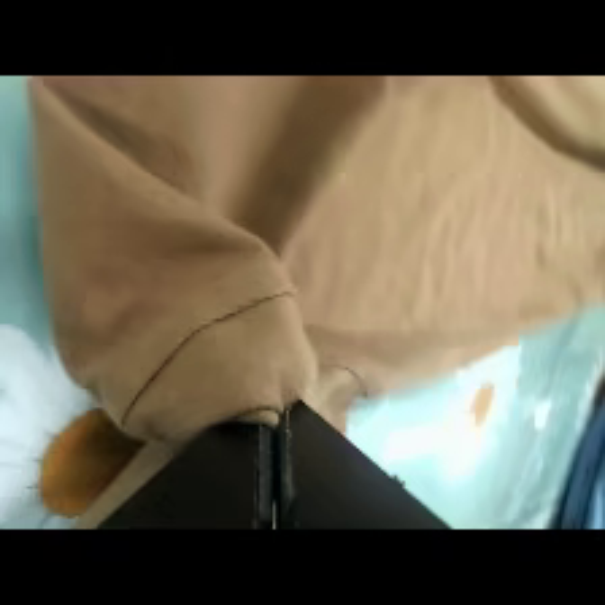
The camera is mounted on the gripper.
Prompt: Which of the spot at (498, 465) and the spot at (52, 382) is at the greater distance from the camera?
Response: The spot at (498, 465), I'd say.

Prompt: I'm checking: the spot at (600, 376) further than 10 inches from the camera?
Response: Yes.

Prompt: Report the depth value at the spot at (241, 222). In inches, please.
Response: Maybe 9.3 inches.

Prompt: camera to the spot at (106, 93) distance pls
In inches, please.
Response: Looks like 7.2 inches.

